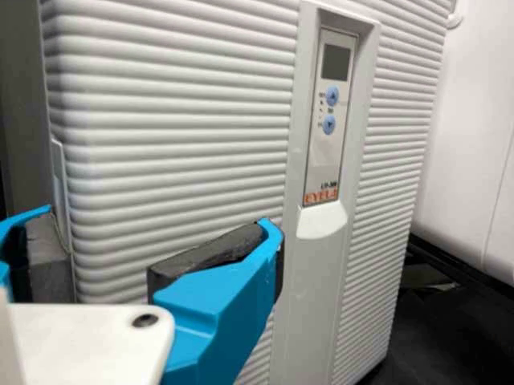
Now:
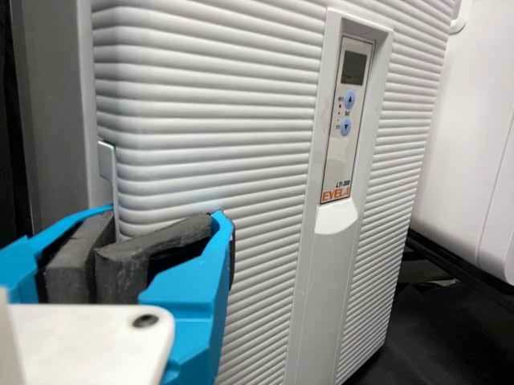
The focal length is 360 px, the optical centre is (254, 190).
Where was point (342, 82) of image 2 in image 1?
[323, 77]
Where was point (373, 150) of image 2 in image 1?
[362, 150]
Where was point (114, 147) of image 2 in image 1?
[62, 145]
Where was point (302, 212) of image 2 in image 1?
[281, 215]
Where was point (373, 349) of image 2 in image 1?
[373, 360]
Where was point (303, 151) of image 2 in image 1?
[280, 149]
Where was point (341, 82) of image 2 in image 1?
[322, 77]
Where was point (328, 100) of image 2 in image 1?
[307, 96]
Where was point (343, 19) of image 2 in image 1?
[320, 10]
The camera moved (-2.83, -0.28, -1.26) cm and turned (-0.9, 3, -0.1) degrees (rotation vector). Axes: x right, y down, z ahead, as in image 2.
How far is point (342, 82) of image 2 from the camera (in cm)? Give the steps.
Same point in image 1: (323, 77)
Lens distortion: small
Corrected for the turn = (323, 77) rotated by (0.9, -3, 0.1) degrees = (304, 72)
Parallax in x = 304 − 342 = -38 px
Pixels from centre = 304 − 254 = 50 px
Depth = (focal length × move right − pixels from centre × move ahead) / parallax = (360 × (-2.83) − 50 × (-1.26)) / (-38) = (-1018.8 − (-63)) / (-38) = -955.8 / (-38) = 25.2 cm
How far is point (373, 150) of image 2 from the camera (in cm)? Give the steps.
Same point in image 1: (362, 150)
Lens distortion: small
Corrected for the turn = (362, 150) rotated by (0.9, -3, 0.1) degrees = (342, 145)
Parallax in x = 342 − 373 = -31 px
Pixels from centre = 342 − 254 = 88 px
Depth = (focal length × move right − pixels from centre × move ahead) / parallax = (360 × (-2.83) − 88 × (-1.26)) / (-31) = (-1018.8 − (-110.88)) / (-31) = -907.92 / (-31) = 29.3 cm
